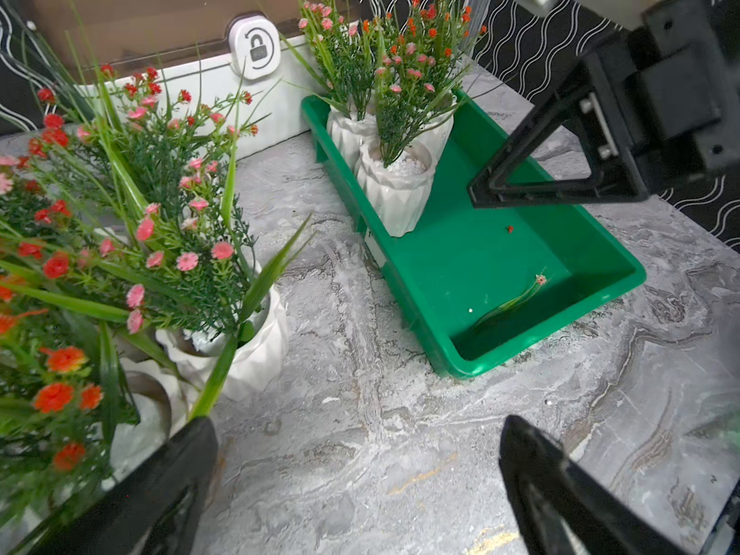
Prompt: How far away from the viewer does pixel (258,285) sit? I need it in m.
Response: 0.179

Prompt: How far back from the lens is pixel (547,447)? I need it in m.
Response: 0.080

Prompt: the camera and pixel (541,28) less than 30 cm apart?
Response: no

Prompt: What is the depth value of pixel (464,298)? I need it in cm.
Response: 34.9

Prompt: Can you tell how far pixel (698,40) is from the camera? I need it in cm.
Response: 11.6

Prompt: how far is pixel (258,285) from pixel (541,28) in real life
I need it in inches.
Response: 28.6

